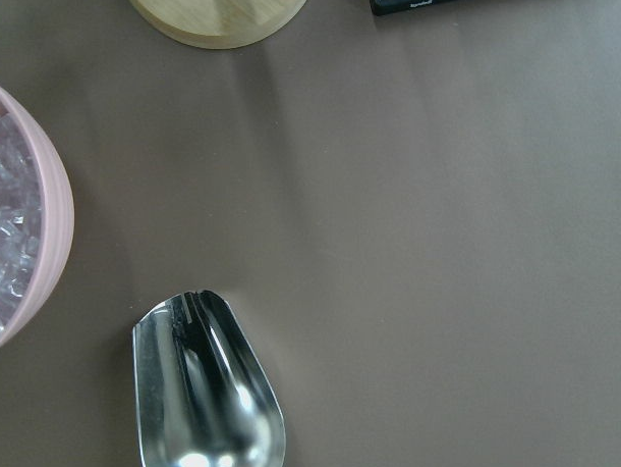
The image puts the metal scoop @ (x=205, y=399) at a depth of 33 centimetres.
Going straight from the spot at (x=314, y=423) to the metal scoop @ (x=205, y=399) covers 8 centimetres.
The vector from the spot at (x=348, y=232) to the spot at (x=461, y=90) has a length of 13 centimetres.
Measured from the camera, the spot at (x=278, y=359) is 35 centimetres away.
The estimated distance from the spot at (x=518, y=15) to the spot at (x=263, y=259) is 26 centimetres.
The spot at (x=461, y=90) sits 34 centimetres from the camera.
The spot at (x=314, y=423) lies at roughly 35 centimetres from the camera.
distance from the spot at (x=204, y=394) to the spot at (x=278, y=359) is roughly 6 centimetres
